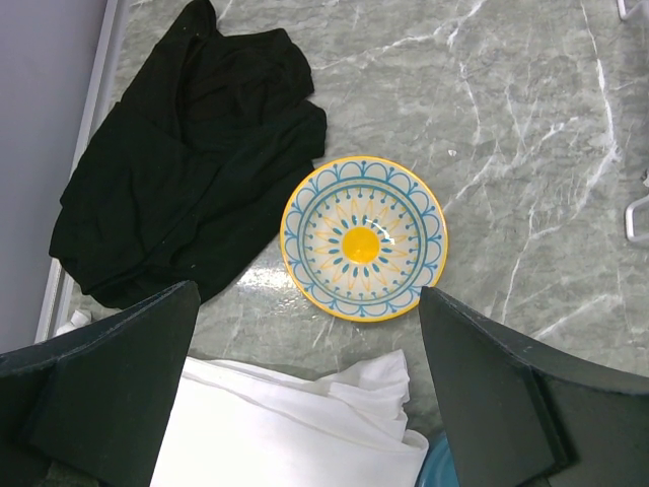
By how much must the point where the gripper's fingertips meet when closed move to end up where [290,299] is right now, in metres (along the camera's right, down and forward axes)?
(-0.022, 0.028, 0.187)

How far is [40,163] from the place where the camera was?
0.36 meters

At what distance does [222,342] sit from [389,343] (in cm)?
13.9

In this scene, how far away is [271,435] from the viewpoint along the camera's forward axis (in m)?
0.29

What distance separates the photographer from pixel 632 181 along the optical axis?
0.35 m

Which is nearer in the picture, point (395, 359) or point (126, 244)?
point (395, 359)

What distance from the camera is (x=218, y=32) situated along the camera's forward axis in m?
0.38

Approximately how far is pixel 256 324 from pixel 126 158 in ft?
0.58

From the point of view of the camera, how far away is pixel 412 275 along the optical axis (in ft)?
1.01

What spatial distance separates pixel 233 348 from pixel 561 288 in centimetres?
28.1

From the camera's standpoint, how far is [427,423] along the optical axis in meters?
0.32

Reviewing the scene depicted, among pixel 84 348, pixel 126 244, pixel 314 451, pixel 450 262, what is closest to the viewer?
pixel 84 348

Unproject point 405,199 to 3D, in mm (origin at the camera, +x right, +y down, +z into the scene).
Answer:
(65, -37, 314)

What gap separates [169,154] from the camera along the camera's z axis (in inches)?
13.05

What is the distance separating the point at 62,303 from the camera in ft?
1.18

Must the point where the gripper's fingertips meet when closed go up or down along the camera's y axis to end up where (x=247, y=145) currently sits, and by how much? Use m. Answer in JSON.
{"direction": "up", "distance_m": 0.100}

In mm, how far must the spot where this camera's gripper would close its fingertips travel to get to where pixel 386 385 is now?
156

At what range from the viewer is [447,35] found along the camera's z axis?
0.38 m

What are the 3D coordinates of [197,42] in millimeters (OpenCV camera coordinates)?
(-115, -187, 360)

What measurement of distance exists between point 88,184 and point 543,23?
44.8 cm

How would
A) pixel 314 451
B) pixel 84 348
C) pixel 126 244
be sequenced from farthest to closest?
pixel 126 244, pixel 314 451, pixel 84 348

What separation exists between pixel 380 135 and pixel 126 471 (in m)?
0.33

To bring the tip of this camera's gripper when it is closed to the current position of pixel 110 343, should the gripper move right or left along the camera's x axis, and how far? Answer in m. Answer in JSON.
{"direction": "left", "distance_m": 0.042}

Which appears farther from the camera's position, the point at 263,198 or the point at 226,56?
the point at 226,56

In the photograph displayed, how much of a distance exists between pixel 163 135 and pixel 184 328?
24.8 centimetres

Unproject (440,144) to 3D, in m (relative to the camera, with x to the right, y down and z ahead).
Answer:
(0.107, -0.092, 0.361)
